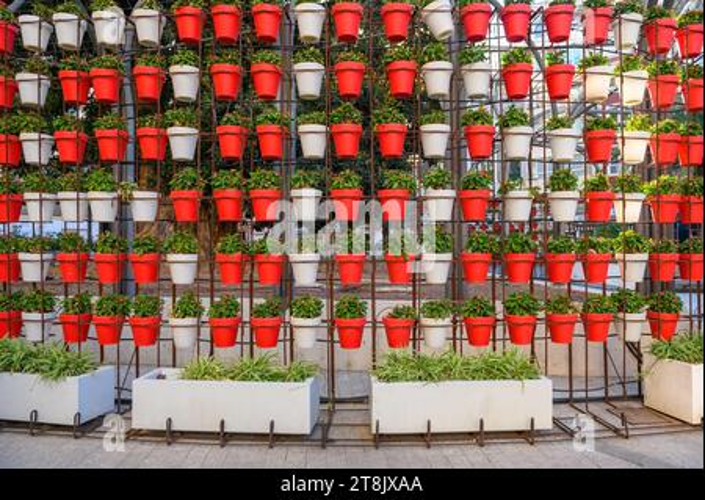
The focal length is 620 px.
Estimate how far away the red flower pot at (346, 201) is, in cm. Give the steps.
Endpoints: (330, 196), (362, 196)
Physical span ≈ 27.6 cm
Span in the image = 362 - 330 = 32 px
Distance from the camera = focal length * physical span / span in the image = 620 * 27.6 / 32 = 534.8 cm
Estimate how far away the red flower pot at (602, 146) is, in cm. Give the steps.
Endpoints: (600, 129), (600, 163)
Physical span ≈ 29.8 cm
Span in the image = 163 - 129 = 34 px
Distance from the camera = focal length * physical span / span in the image = 620 * 29.8 / 34 = 543.4 cm
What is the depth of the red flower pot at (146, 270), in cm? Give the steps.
Endpoints: (144, 253), (144, 284)
Physical span ≈ 27.0 cm
Span in the image = 284 - 253 = 31 px
Distance from the camera = focal length * physical span / span in the image = 620 * 27.0 / 31 = 540.0 cm
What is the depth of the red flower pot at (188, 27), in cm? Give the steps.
Endpoints: (189, 5), (189, 43)
Physical span ≈ 33.3 cm
Span in the image = 43 - 5 = 38 px
Distance from the camera = focal length * physical span / span in the image = 620 * 33.3 / 38 = 543.3 cm
